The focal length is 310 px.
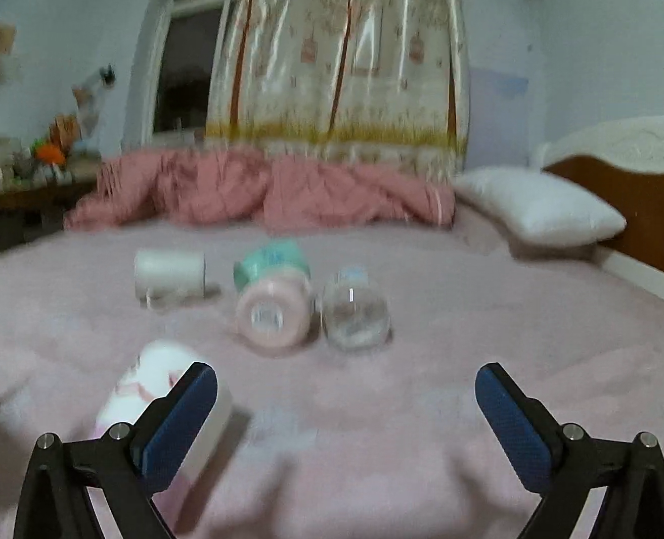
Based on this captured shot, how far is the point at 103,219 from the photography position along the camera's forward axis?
0.904 metres

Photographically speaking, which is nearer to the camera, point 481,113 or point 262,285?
point 262,285

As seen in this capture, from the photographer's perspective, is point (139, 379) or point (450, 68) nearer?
point (139, 379)

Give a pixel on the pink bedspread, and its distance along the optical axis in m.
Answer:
(499, 333), 0.369 m

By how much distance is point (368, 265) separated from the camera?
0.643m

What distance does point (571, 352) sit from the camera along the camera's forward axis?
0.989ft

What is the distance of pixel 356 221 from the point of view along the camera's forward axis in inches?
42.45

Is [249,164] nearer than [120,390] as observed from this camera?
No

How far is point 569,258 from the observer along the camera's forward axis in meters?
0.775

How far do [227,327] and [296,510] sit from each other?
0.267 metres

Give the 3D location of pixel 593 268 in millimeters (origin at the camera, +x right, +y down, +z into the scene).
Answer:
(790, -7, 693)

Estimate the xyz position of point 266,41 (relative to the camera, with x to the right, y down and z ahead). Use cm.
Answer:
(-32.1, -107.0, 114.9)

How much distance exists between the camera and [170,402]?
3.16 inches

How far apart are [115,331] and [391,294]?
0.416m

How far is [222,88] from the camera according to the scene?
1.210 m

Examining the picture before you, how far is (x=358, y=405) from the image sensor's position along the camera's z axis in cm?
24.1

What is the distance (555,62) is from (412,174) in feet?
3.272

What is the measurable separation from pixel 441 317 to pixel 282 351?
0.232 m
